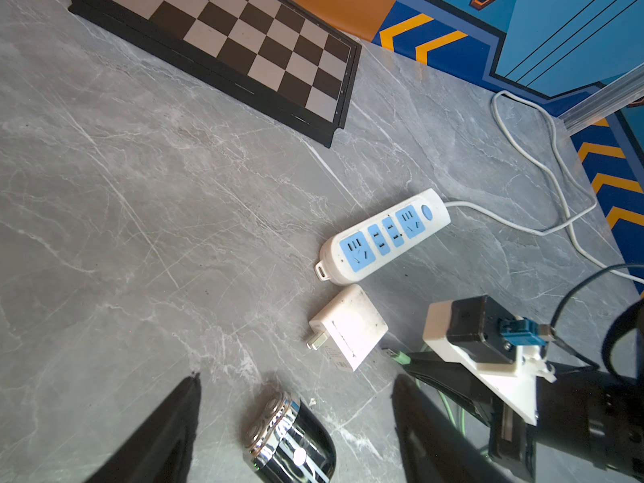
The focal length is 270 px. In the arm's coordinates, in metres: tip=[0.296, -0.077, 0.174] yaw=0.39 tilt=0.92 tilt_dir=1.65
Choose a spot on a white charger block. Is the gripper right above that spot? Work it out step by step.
White charger block: at (350, 327)
Where the gripper would land: (229, 370)
Offset right in the image ≈ 0.103 m
Offset up in the image ≈ 0.033 m
Image right, in the arm's axes = (cos(yaw), sin(yaw)) = (cos(0.39), sin(0.39)) = (0.925, 0.380)
Image up, in the arm's axes = (-sin(yaw), cos(yaw)) = (-0.380, 0.925)
Move = offset right * image right + offset up * image up = 0.103 * (0.925, 0.380) + 0.033 * (-0.380, 0.925) = (0.083, 0.070) m
New position = tip + move = (0.296, -0.077) + (0.083, 0.070) = (0.379, -0.007) m
Length of the move = sqrt(0.083^2 + 0.070^2) = 0.109 m
Lined up (within 0.02 m)? 0.109 >= 0.02, so no
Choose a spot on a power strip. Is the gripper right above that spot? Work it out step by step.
Power strip: at (379, 238)
Where the gripper would land: (229, 370)
Offset right in the image ≈ 0.148 m
Offset up in the image ≈ 0.123 m
Image right, in the arm's axes = (cos(yaw), sin(yaw)) = (cos(0.39), sin(0.39)) = (0.925, 0.380)
Image up, in the arm's axes = (-sin(yaw), cos(yaw)) = (-0.380, 0.925)
Move = offset right * image right + offset up * image up = 0.148 * (0.925, 0.380) + 0.123 * (-0.380, 0.925) = (0.090, 0.170) m
New position = tip + move = (0.296, -0.077) + (0.090, 0.170) = (0.386, 0.093) m
Length of the move = sqrt(0.090^2 + 0.170^2) = 0.192 m
Lined up (within 0.02 m)? 0.192 >= 0.02, so no
